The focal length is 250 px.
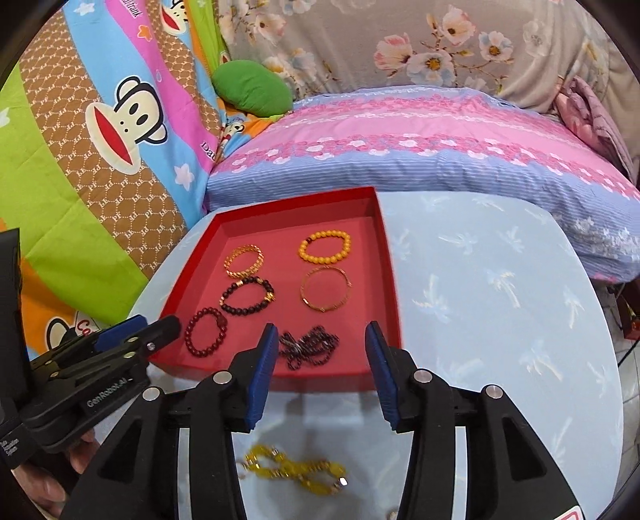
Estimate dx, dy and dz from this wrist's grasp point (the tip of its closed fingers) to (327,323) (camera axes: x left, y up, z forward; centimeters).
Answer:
(-0.5, -1.6, 10.8)

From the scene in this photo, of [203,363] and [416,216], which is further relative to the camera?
[416,216]

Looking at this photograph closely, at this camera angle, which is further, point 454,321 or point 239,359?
point 454,321

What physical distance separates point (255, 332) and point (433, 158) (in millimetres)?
385

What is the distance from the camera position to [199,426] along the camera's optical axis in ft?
0.175

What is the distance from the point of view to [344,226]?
1.095ft

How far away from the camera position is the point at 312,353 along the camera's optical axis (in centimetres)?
21.2

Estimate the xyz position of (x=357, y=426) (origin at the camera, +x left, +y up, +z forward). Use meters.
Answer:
(-0.028, -0.123, 0.165)

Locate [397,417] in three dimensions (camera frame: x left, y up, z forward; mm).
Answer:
(-24, -46, 65)

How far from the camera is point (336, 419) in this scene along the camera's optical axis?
0.566ft

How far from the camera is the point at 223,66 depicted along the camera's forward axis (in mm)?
640

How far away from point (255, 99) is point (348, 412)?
942 mm

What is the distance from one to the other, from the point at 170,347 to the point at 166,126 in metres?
0.450

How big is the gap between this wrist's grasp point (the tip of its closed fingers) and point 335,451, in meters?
0.107

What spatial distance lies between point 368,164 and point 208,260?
30.3 cm

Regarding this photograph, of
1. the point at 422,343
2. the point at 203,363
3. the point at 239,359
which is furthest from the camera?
the point at 203,363

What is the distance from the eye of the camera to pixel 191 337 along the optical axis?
0.845 feet

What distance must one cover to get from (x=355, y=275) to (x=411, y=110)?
2.187ft

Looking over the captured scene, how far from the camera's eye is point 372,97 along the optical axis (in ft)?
2.587

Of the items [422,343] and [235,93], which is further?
[235,93]

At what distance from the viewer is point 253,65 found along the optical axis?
70.5cm

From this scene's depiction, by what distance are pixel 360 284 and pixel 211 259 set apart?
0.697 feet

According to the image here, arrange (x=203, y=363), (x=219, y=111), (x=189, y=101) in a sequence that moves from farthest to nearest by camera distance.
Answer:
(x=219, y=111)
(x=189, y=101)
(x=203, y=363)

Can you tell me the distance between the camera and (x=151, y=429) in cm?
4.8

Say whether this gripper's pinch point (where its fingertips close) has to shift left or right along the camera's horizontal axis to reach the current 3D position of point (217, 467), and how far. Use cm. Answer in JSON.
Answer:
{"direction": "left", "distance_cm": 2.6}

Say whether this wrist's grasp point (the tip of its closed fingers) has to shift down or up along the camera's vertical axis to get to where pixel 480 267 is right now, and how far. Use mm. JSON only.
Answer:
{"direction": "up", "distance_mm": 38}

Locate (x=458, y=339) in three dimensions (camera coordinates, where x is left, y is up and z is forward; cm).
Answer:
(-12.3, -6.2, 19.2)
